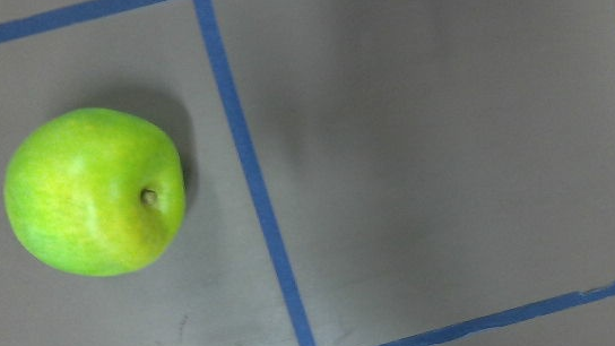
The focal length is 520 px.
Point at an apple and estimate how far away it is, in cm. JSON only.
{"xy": [92, 190], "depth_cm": 23.6}
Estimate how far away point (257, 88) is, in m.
0.297
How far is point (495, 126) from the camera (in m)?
0.311
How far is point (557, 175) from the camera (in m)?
0.319
